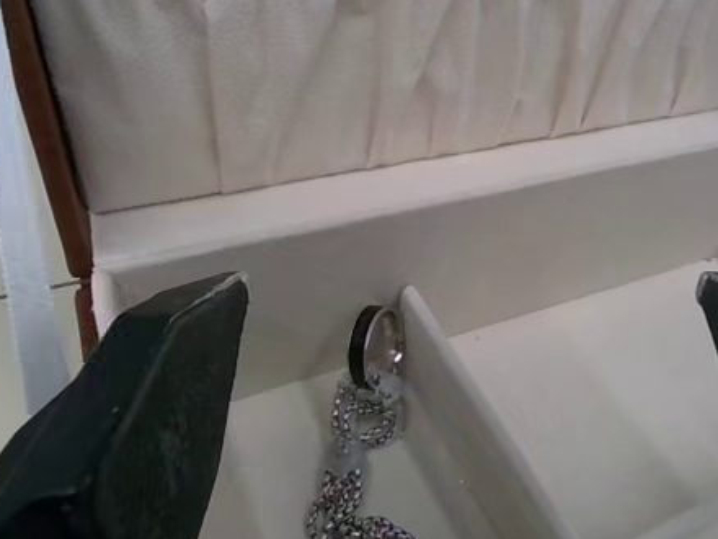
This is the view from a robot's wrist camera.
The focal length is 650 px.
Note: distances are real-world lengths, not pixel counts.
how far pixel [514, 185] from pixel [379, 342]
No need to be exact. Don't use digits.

Five centimetres.

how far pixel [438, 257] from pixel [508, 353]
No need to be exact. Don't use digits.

Four centimetres.

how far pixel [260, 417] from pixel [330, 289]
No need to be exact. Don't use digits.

Four centimetres.

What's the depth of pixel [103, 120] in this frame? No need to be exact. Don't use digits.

Fourteen centimetres.

